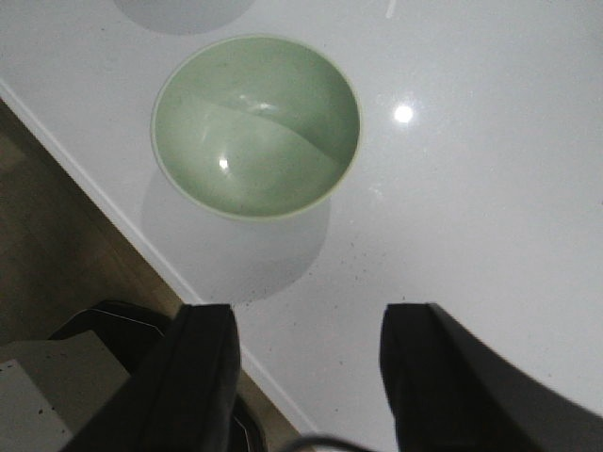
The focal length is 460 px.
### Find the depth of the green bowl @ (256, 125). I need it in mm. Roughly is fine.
355 millimeters.

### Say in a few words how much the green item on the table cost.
Can't tell from the photo.

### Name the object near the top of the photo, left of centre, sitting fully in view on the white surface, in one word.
Bowl

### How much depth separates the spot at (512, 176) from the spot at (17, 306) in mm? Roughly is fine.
704 millimeters.

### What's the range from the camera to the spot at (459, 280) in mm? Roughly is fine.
328 millimeters.

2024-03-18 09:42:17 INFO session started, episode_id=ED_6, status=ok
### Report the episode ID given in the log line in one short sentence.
The episode ID is ED_6.

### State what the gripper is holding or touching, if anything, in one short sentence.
The gripper isn't holding or touching anything.

